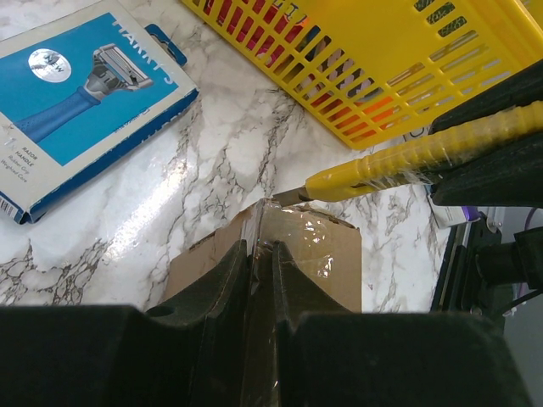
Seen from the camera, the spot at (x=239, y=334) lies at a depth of 109 millimetres.
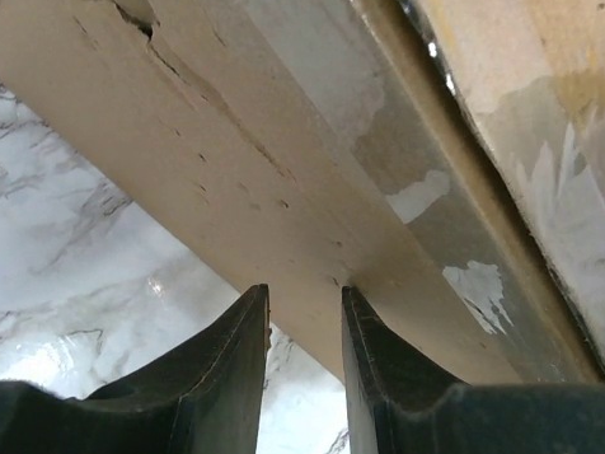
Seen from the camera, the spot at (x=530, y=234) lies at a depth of 85 millimetres.
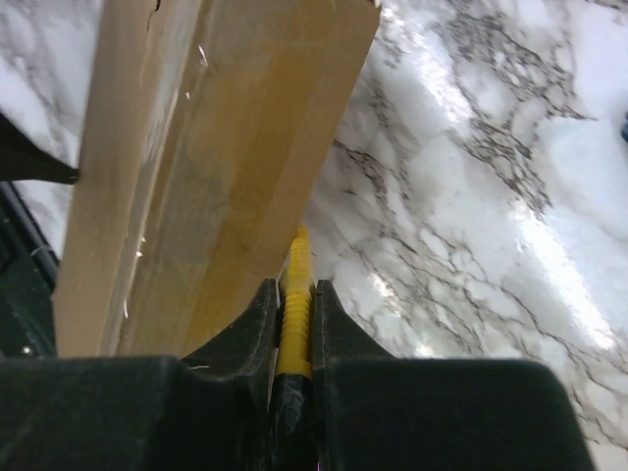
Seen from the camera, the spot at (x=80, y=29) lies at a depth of 305 millimetres.
